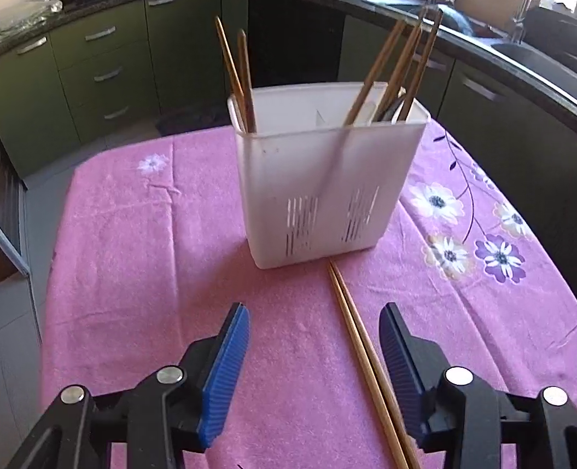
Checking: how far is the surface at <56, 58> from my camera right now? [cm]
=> 108.8cm
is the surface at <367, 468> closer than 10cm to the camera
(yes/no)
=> no
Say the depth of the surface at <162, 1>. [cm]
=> 122.0cm
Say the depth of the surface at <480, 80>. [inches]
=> 24.8in
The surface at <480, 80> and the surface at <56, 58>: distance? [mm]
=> 1623mm
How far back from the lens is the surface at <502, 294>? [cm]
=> 30.4cm
